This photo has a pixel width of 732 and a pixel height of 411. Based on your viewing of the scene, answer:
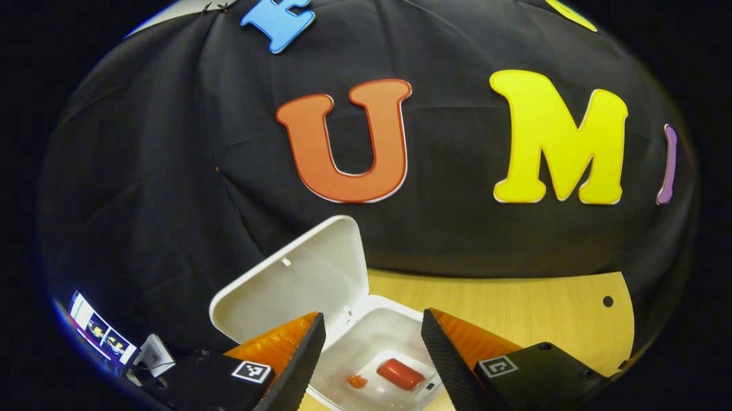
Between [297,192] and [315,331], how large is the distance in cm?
45.0

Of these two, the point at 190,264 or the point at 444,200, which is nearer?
the point at 444,200

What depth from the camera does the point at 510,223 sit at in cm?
37.1

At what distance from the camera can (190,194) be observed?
62.7cm

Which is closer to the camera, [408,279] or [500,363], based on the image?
[500,363]

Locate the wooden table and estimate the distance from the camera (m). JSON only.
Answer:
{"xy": [530, 306], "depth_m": 0.453}

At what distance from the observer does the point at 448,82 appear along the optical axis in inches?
12.38

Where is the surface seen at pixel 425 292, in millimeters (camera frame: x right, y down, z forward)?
(159, 266, 543)

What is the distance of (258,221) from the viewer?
616 mm

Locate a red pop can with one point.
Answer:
(401,374)

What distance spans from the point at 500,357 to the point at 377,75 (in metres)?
0.461

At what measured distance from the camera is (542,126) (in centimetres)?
27.5

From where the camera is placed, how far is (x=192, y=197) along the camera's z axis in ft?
2.073

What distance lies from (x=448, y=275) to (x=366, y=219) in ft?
0.844

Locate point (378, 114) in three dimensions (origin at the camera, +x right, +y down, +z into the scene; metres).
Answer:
(0.022, -0.195, 0.384)

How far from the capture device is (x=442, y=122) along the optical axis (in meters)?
0.350

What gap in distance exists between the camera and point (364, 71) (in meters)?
0.358

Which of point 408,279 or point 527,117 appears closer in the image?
point 527,117

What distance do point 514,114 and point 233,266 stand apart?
103.3 cm
